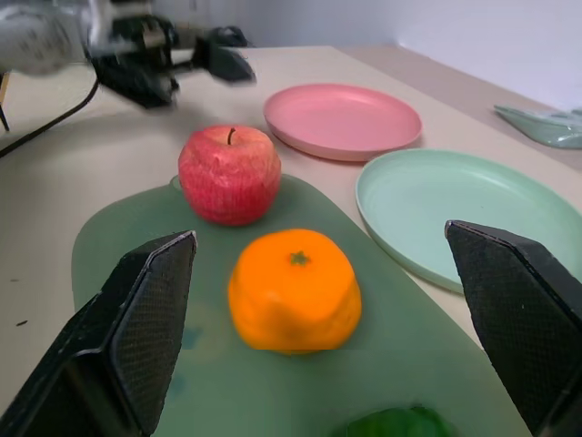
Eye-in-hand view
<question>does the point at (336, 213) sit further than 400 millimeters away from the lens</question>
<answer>No</answer>
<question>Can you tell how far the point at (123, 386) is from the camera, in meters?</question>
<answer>Looks like 0.060 meters.</answer>
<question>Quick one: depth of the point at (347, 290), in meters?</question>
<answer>0.201 meters from the camera.</answer>
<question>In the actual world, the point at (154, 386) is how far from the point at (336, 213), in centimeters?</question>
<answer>Approximately 25.4 centimeters.</answer>
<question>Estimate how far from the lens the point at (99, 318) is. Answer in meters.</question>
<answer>0.061 meters, roughly.</answer>
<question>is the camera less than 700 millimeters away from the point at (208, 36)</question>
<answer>Yes</answer>
